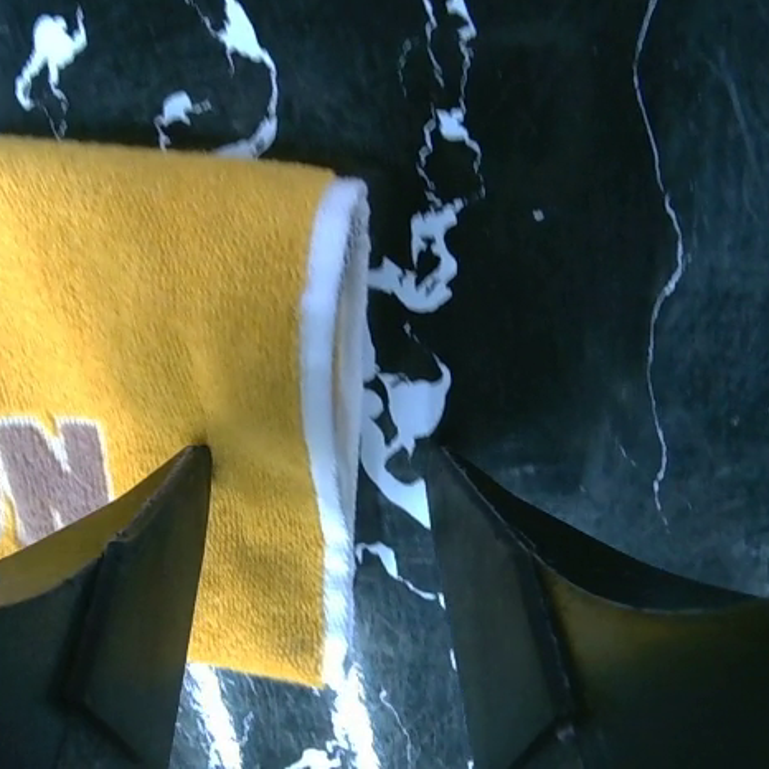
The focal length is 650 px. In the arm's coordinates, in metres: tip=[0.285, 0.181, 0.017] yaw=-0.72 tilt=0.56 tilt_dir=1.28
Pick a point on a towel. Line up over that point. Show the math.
Towel: at (30, 316)
Spot straight below the gripper: (317, 464)
Gap right in the picture ≈ -0.060 m
Gap up in the picture ≈ 0.035 m
Picture right, in the arm's axes = (cos(yaw), sin(yaw)) = (cos(-0.72), sin(-0.72)) = (0.752, -0.659)
Picture up, in the arm's axes = (-sin(yaw), cos(yaw)) = (0.659, 0.752)
Move = gap right × picture right + gap up × picture up = -0.060 × (0.752, -0.659) + 0.035 × (0.659, 0.752) = (-0.022, 0.066) m
Goal = tip + move = (0.285, 0.181) + (-0.022, 0.066) = (0.263, 0.247) m
Distance to move = √((-0.022)² + 0.066²) = 0.070 m
Already lined up (within 0.02 m)? 0.070 ≥ 0.02, so no
